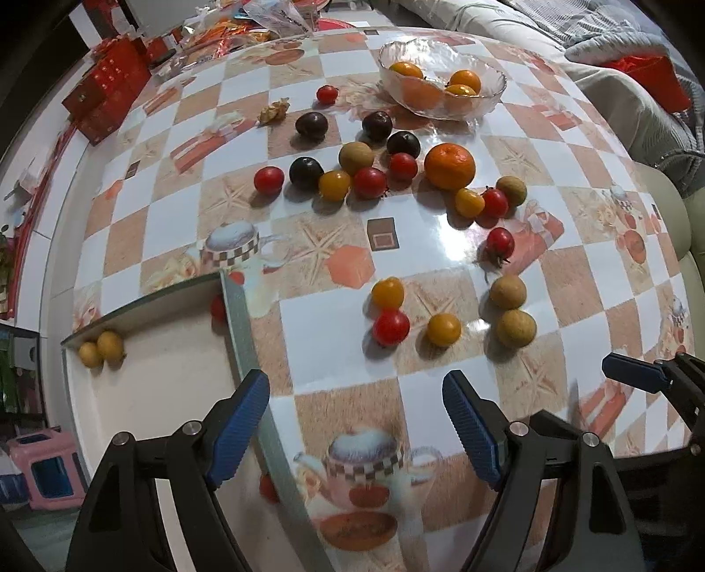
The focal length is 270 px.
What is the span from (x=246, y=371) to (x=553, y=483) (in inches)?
9.78

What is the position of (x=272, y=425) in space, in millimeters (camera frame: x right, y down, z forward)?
(-52, 78, 151)

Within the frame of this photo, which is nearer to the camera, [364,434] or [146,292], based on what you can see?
[364,434]

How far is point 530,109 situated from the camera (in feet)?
0.732

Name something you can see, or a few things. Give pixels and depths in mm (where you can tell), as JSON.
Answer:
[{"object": "dried husk", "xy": [273, 112], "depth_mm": 209}, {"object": "glass bowl", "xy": [441, 83]}, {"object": "white box", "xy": [237, 325], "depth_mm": 148}, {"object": "pale sofa", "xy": [617, 88]}, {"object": "pink stool", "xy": [44, 466]}]

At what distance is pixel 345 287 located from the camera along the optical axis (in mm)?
180

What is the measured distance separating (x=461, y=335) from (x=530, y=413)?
83 millimetres

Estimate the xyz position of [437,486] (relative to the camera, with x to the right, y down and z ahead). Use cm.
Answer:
(5.6, 12.7, 14.7)

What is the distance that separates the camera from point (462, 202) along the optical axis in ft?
0.574

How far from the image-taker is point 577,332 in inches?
6.50

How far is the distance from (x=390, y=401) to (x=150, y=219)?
263mm

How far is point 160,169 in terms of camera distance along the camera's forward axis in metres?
0.215

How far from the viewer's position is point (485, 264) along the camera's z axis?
0.592ft

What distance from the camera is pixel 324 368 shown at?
0.551 ft

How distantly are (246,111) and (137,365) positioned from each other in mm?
273

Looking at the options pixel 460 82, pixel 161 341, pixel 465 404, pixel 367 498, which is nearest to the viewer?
pixel 465 404

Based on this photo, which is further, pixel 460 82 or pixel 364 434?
pixel 460 82

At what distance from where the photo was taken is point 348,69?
23.8 centimetres
